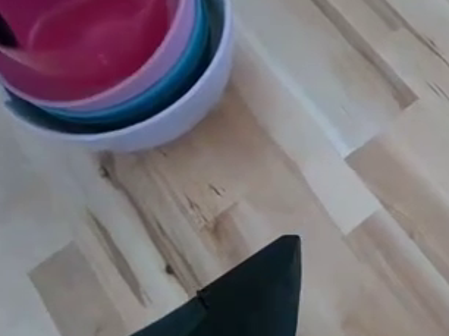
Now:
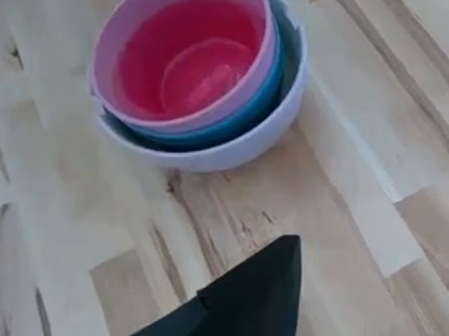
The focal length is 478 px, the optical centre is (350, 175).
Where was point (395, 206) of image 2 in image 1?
[346, 160]
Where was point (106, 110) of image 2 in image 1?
[13, 96]
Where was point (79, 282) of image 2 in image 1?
[18, 287]
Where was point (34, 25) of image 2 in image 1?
out of view
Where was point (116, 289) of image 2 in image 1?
[61, 288]
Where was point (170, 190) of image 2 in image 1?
[105, 174]
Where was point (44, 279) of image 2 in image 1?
out of view
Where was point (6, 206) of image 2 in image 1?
out of view
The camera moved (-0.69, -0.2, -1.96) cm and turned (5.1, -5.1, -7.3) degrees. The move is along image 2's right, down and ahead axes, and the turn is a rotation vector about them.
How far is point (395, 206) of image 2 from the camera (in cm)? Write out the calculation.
Same point in image 1: (346, 160)
Lens distortion: small
Corrected for the turn = (346, 160) rotated by (-5.1, 5.1, 7.3) degrees = (388, 205)
Shift in x = 388 − 395 = -7 px, too small to triangulate
Depth ≈ 42.8 cm
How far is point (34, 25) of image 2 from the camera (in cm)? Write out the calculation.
Same point in image 1: out of view, so can't triangulate
Depth ≈ 53.9 cm
